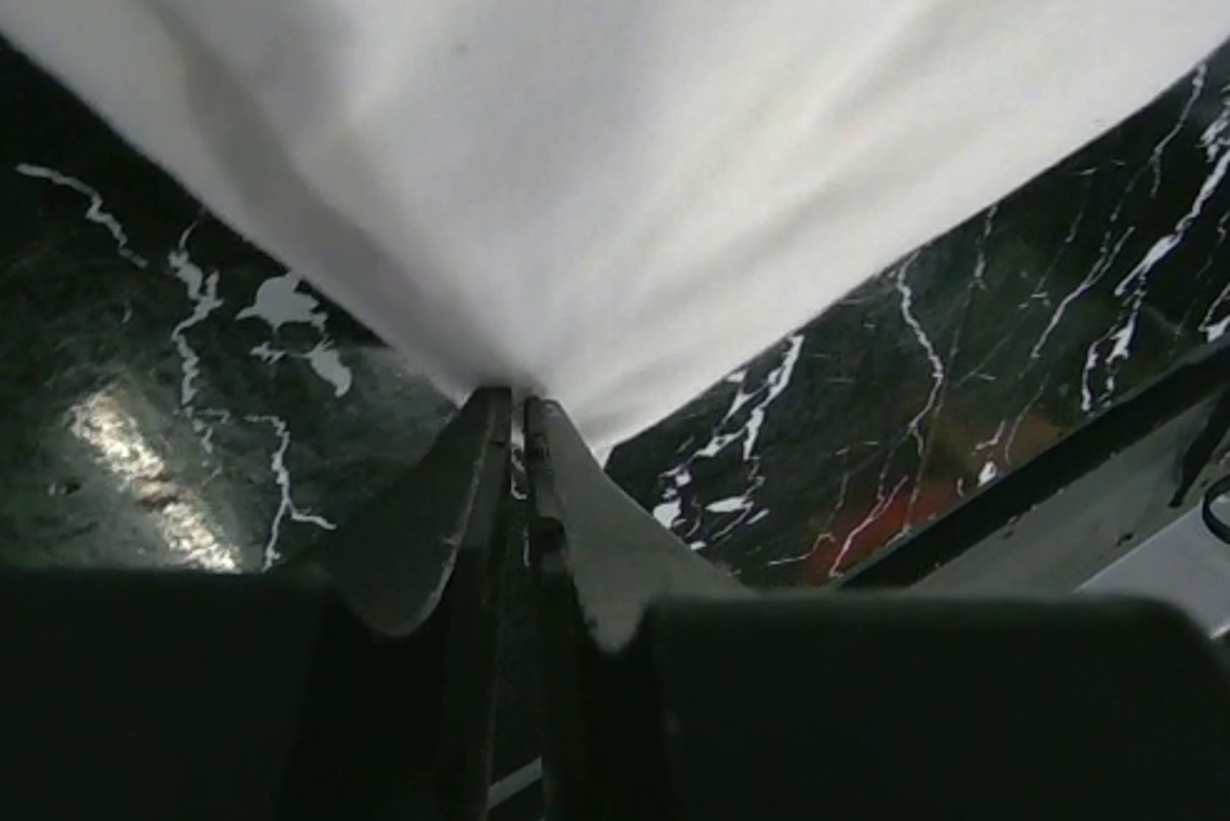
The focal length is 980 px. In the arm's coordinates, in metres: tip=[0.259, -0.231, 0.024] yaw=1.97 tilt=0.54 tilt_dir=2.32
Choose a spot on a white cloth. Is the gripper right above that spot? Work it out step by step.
White cloth: at (597, 23)
Going straight down, the gripper lands at: (512, 422)
Offset right in the image ≈ 0.017 m
Offset up in the image ≈ 0.058 m
Image right, in the arm's axes = (cos(yaw), sin(yaw)) = (cos(1.97), sin(1.97)) = (-0.389, 0.921)
Image up, in the arm's axes = (-sin(yaw), cos(yaw)) = (-0.921, -0.389)
Move = offset right · image right + offset up · image up = 0.017 · (-0.389, 0.921) + 0.058 · (-0.921, -0.389) = (-0.060, -0.007) m
Goal = tip + move = (0.259, -0.231) + (-0.060, -0.007) = (0.199, -0.238) m
Distance to move = √((-0.060)² + (-0.007)²) = 0.060 m
Lined up (within 0.02 m)? 0.060 ≥ 0.02, so no
